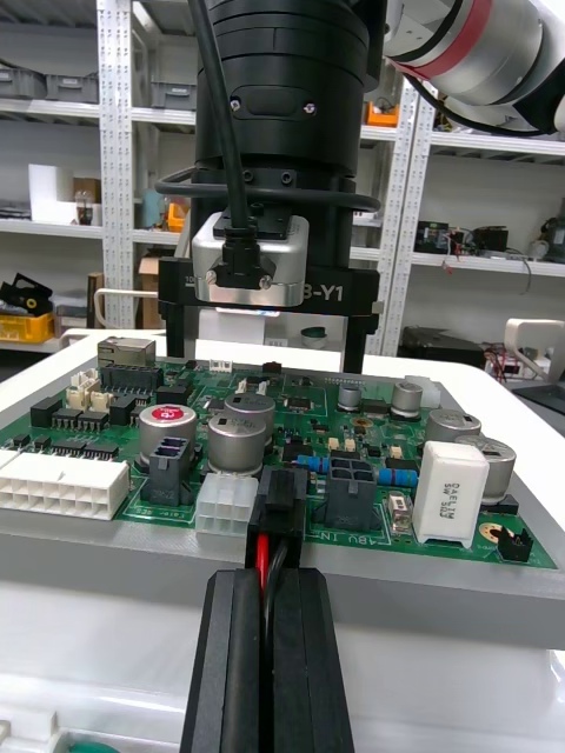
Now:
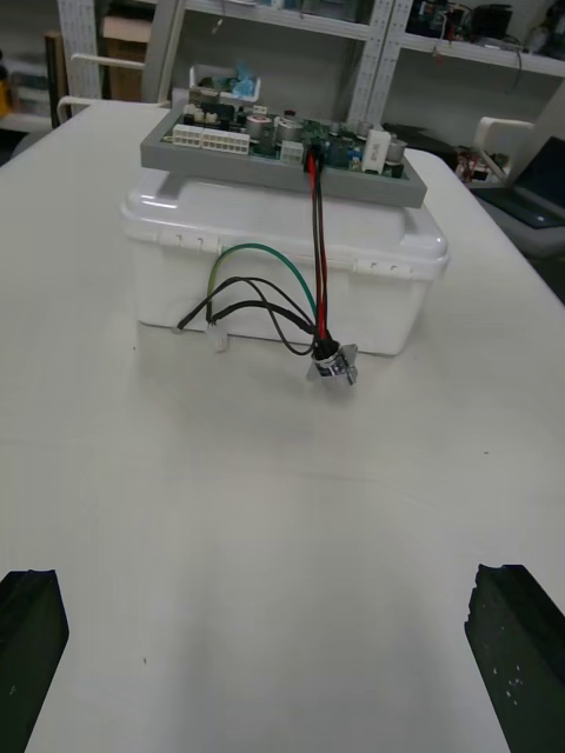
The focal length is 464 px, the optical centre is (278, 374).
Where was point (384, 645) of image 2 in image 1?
out of view
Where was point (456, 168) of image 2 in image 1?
[486, 366]
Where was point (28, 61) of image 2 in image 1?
[74, 296]
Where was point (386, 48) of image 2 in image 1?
[398, 265]
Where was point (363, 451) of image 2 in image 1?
out of view
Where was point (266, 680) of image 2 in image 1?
out of view
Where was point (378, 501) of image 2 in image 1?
out of view
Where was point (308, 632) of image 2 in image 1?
out of view
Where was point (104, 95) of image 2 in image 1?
[136, 319]
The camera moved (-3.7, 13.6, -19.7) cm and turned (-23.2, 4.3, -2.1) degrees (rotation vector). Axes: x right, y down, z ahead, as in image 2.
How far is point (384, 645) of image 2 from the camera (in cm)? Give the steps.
Same point in image 1: out of view, so can't triangulate
Depth ≈ 23.5 cm
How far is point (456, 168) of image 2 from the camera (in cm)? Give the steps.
Same point in image 1: (486, 366)
Lens distortion: small
With the camera's turn undone = (486, 366) rotated by (23.2, -4.3, 2.1) degrees = (465, 177)
Parallax in x = 465 − 456 = 9 px, too small to triangulate
Depth ≈ 271.6 cm
